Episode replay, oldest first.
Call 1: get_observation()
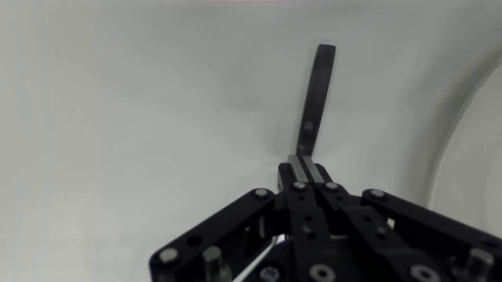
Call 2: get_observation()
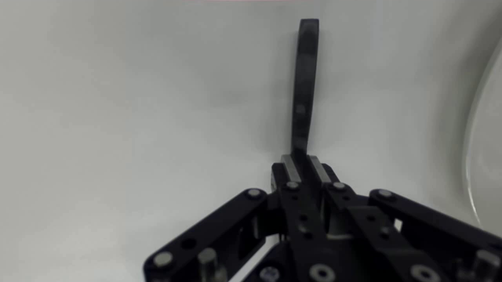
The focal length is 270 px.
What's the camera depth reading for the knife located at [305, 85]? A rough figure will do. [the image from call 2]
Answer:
About 15 cm.
